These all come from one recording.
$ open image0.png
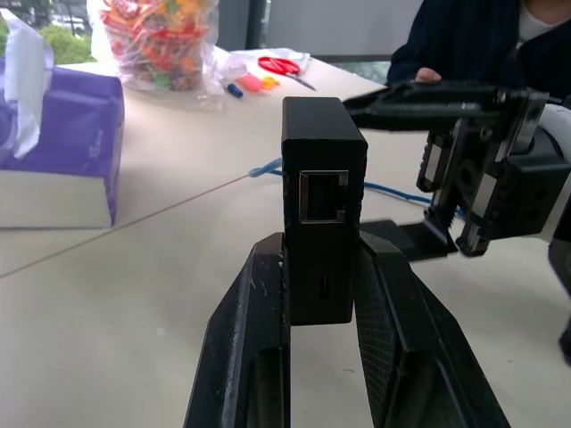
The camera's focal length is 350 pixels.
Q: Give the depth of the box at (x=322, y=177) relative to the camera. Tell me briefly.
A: Approximately 86 millimetres.
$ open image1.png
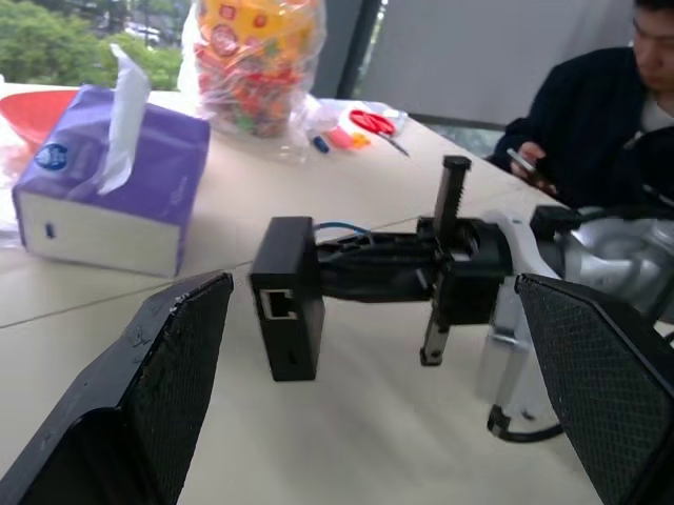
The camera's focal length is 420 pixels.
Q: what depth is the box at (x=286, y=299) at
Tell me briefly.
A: Roughly 153 millimetres from the viewpoint.
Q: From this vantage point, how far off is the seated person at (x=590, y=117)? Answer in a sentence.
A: The camera is 910 millimetres from the seated person at (x=590, y=117).
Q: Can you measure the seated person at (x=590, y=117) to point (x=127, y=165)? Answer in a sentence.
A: I get 987 millimetres.
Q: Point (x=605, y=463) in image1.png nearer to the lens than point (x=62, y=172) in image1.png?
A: yes
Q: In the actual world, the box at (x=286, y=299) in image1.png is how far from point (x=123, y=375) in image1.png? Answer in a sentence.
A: That's roughly 93 millimetres.
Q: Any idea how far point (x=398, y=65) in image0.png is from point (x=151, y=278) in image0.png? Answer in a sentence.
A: I'd say 863 millimetres.
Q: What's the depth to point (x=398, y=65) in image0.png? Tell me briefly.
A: Roughly 886 millimetres.
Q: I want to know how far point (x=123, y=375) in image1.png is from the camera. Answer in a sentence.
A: I'd estimate 60 millimetres.
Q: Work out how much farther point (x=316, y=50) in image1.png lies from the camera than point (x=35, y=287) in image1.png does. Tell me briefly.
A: Approximately 246 millimetres.
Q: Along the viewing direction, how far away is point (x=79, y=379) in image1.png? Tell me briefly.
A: Approximately 61 millimetres.
